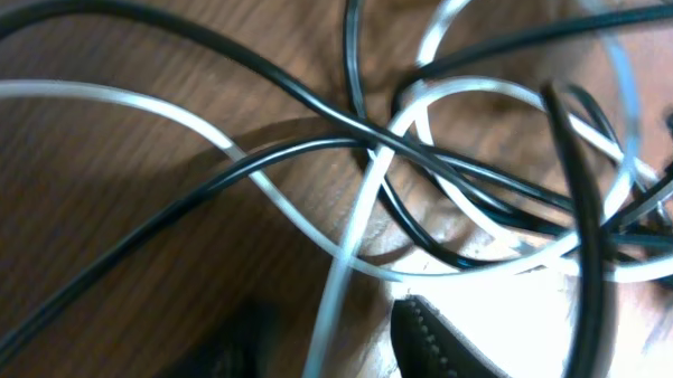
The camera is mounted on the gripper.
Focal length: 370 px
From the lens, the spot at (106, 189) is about 9.5cm away.
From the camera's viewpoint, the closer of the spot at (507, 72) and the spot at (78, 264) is the spot at (78, 264).
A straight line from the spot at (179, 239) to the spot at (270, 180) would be 2.9cm long.
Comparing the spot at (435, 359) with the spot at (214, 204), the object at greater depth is the spot at (214, 204).
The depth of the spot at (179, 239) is 9.8cm.
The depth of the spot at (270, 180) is 10.1cm.
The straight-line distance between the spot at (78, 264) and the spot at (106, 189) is 2.1cm.
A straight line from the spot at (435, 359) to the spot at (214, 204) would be 6.7cm long.
